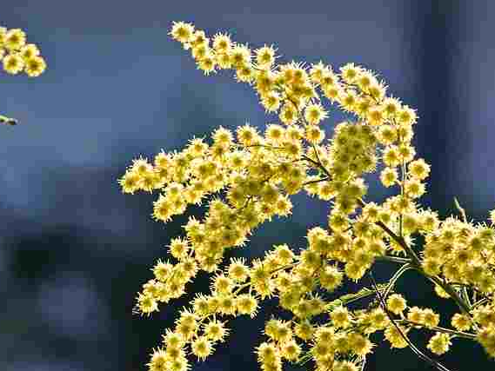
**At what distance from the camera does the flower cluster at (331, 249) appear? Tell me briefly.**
43.7 centimeters, roughly.

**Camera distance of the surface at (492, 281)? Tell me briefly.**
It's roughly 42.8 centimeters from the lens.

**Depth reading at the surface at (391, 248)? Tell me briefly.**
The camera is 44.8 centimeters from the surface at (391, 248).

